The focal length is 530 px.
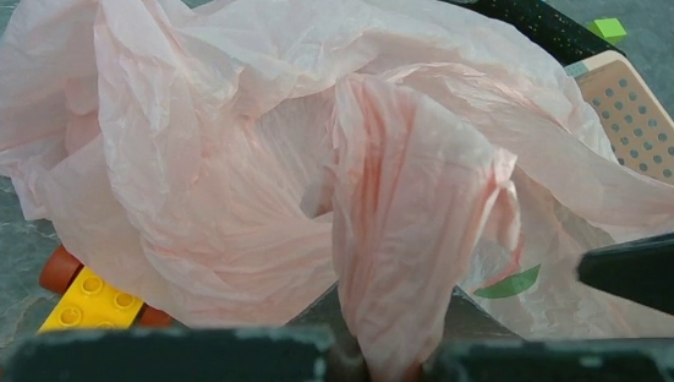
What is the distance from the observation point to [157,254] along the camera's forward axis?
18.4 centimetres

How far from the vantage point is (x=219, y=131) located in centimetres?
18.6

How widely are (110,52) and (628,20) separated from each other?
2.250 feet

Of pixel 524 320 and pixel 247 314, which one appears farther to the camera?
pixel 524 320

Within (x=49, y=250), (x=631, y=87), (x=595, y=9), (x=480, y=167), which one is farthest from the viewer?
(x=595, y=9)

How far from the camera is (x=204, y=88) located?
0.590ft

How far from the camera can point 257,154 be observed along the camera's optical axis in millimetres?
193

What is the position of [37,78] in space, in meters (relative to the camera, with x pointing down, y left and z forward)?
(-0.039, 0.102, 0.194)

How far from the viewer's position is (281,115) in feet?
0.66

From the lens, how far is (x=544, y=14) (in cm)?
50.4

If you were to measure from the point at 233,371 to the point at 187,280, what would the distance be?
0.16m

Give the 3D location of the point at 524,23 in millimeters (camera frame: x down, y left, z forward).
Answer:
(-168, -188, 507)

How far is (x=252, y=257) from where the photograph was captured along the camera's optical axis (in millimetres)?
188

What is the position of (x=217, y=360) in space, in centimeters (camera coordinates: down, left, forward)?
(1.0, 0.7, 3.4)

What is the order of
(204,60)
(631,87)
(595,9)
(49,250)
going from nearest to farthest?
(204,60) → (49,250) → (631,87) → (595,9)

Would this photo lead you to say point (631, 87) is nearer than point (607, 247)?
No

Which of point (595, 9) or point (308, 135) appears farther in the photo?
point (595, 9)

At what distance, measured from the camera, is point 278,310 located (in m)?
0.19

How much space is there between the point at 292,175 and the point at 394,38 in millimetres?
76

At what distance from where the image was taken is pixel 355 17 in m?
0.22

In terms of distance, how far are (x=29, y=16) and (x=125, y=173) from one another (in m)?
0.06

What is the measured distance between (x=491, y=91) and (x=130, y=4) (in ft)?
0.54

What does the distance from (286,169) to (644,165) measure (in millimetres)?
394
